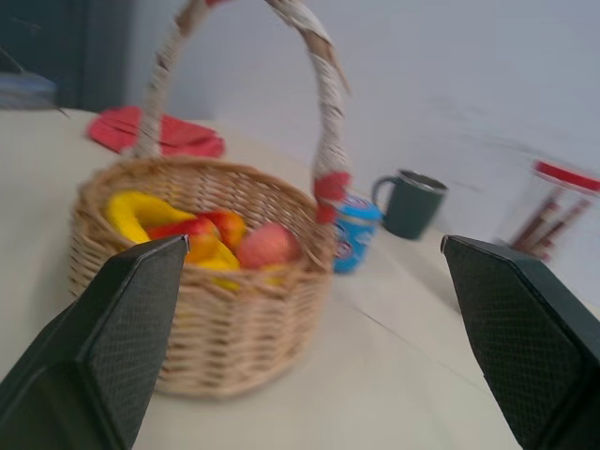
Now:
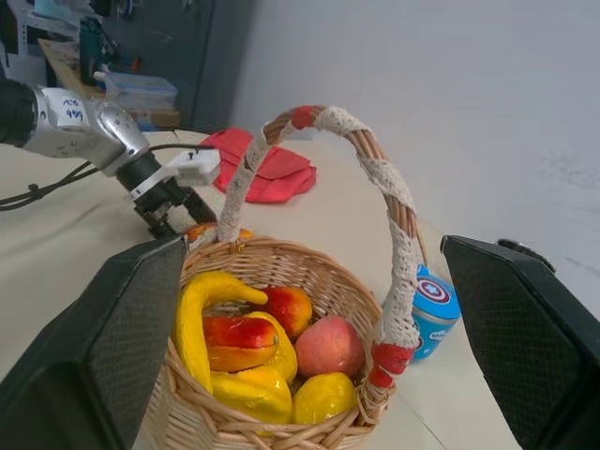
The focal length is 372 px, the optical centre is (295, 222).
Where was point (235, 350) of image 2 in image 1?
hidden
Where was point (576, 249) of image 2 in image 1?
[460, 173]
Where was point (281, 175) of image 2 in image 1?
[189, 141]
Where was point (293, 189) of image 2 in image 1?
[204, 153]
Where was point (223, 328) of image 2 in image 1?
[158, 230]
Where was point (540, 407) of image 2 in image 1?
on the gripper
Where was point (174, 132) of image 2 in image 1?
[62, 111]
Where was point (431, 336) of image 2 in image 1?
[358, 238]
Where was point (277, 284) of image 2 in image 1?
[205, 210]
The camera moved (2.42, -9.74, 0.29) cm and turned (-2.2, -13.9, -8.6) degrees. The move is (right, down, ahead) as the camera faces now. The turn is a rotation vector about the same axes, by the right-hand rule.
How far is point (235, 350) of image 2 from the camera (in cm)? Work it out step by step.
Same point in image 1: hidden, so can't triangulate
Estimated depth ≈ 27.4 cm
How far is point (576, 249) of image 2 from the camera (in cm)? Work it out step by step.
Same point in image 1: (460, 173)
Lens distortion: small
Corrected for the turn = (460, 173) rotated by (2.2, 13.9, 8.6) degrees = (593, 186)
Disparity in y = 186 - 249 = -63 px
Pixels from centre = 186 - 222 = -36 px
Depth = (focal length · move down - pixels from centre · move ahead) / disparity = (372 · (-9.74) - (-36) · 0.29) / (-63) = (-3623.28 - (-10.44)) / (-63) = -3612.84 / (-63) = 57.3 cm
